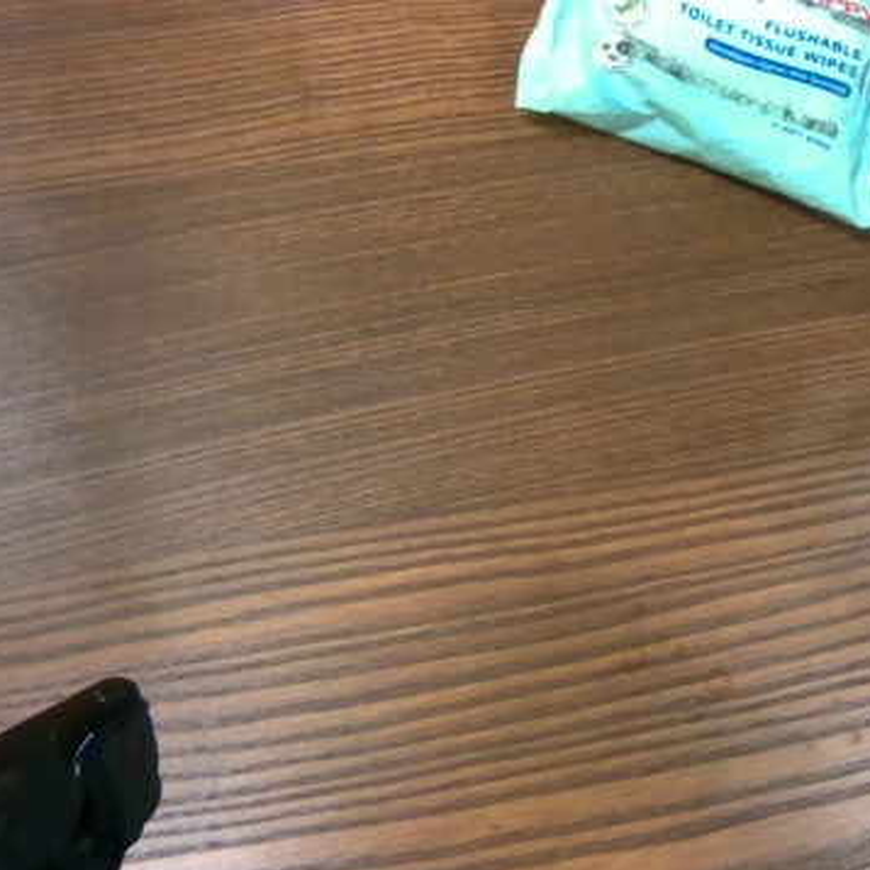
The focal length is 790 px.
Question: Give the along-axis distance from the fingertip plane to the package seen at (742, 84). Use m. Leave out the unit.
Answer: 0.202

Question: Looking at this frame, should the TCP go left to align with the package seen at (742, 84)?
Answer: no

